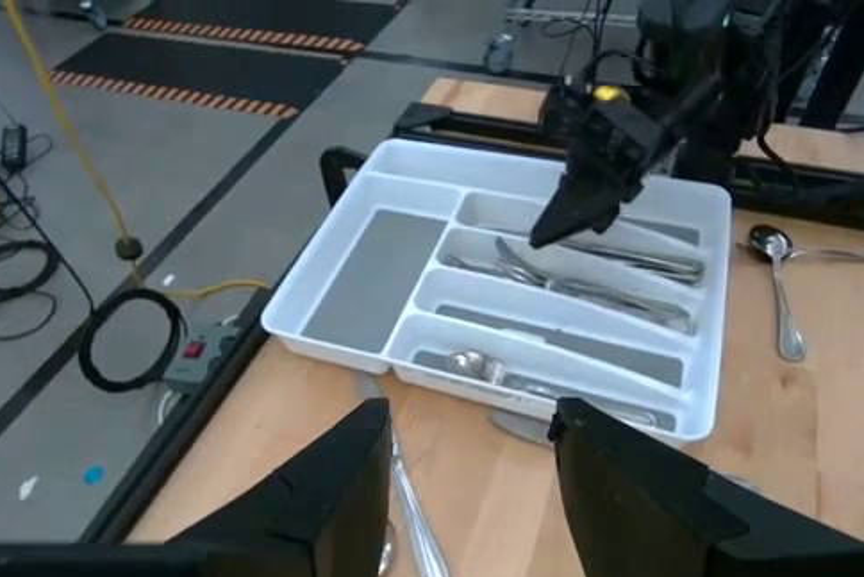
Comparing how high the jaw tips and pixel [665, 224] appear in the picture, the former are lower.
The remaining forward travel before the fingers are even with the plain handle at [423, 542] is 255 mm.
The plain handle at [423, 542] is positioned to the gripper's left.
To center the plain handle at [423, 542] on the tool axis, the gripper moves 13 mm to the left and 243 mm down.
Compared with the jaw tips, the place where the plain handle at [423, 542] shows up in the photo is lower.
